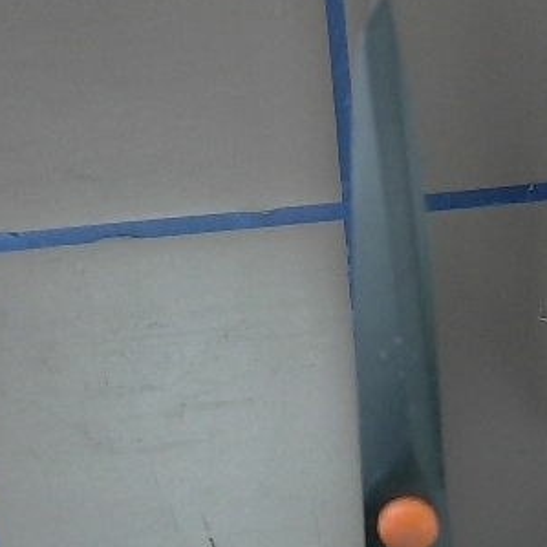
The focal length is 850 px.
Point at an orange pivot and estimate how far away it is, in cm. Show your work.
Position in the image: (408, 522)
Edges: (377, 525), (438, 525)
Size in pixels = 438 - 377 = 61 px
Physical size ≈ 1.0 cm
Depth = focal length × physical size / size in pixels = 850 × 1.0 / 61 = 13.9 cm
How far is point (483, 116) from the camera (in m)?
0.465
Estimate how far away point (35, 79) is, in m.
0.460
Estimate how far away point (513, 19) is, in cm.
45.4
